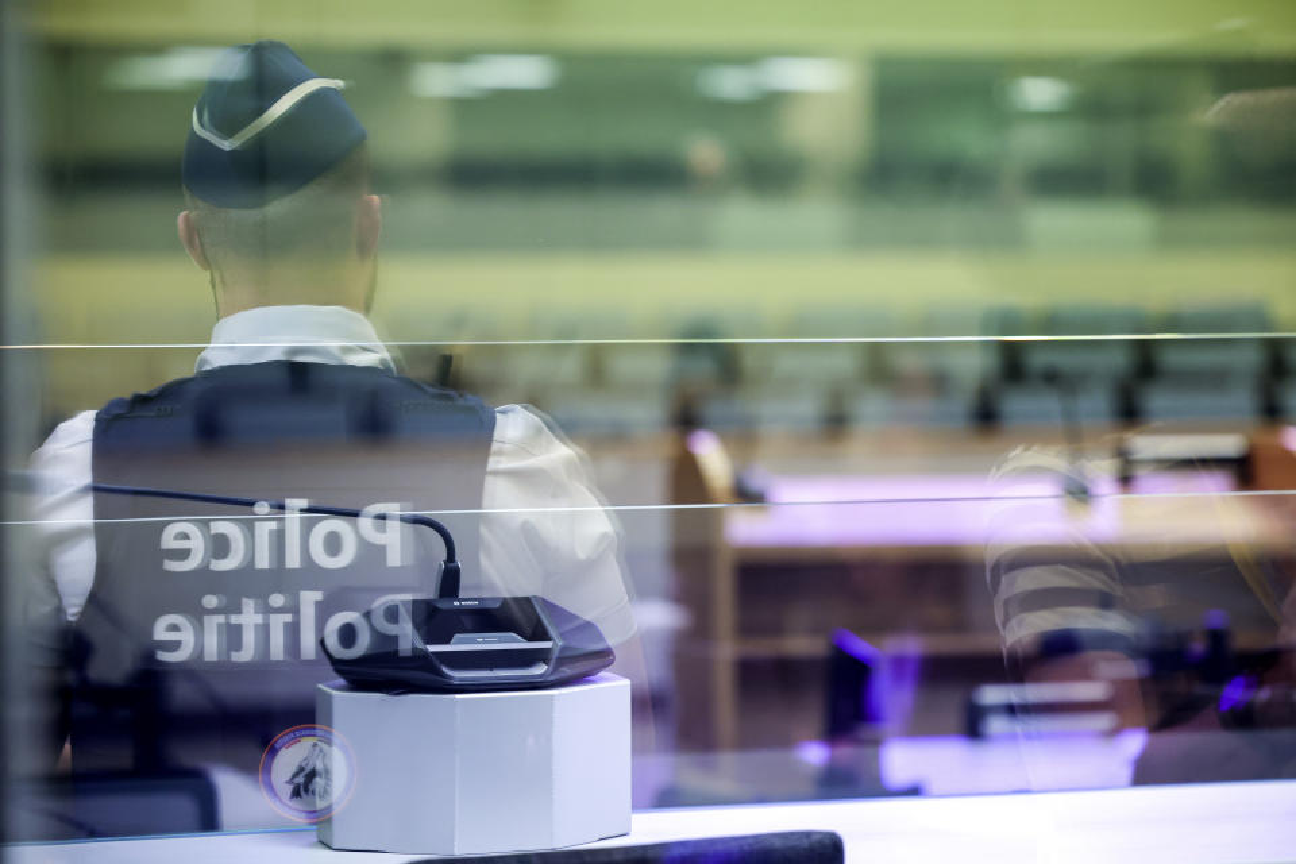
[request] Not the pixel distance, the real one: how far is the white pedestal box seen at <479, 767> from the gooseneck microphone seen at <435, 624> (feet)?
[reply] ~0.4 ft
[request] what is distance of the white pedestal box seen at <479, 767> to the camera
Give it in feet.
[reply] ~4.3 ft
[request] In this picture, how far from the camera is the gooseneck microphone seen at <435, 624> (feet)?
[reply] ~4.4 ft
